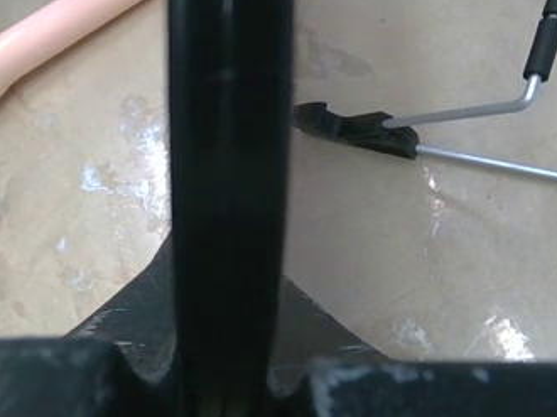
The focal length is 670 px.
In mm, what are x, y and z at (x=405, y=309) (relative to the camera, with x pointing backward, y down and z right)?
(-359, 52, 66)

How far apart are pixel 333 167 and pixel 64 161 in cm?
18.9

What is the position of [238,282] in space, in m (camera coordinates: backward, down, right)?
(-0.059, 0.006, -0.004)

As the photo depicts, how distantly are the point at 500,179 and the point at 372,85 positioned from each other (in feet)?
0.310

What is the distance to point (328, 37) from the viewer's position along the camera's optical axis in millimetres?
425

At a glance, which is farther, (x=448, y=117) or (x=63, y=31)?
(x=63, y=31)

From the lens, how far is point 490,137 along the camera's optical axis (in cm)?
37.4

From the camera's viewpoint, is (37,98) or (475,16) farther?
(37,98)

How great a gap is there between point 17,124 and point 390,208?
28.0 cm

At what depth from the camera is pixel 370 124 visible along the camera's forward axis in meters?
0.374

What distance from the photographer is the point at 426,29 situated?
0.407 metres

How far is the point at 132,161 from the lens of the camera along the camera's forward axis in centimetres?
43.5

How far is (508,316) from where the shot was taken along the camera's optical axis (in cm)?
34.4

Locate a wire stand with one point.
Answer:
[544, 44]

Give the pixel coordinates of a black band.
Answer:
(228, 22)

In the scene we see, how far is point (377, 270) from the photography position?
369mm

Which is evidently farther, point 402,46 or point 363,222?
point 402,46

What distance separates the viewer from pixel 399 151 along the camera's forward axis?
0.378 metres

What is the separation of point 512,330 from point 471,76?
0.473 ft
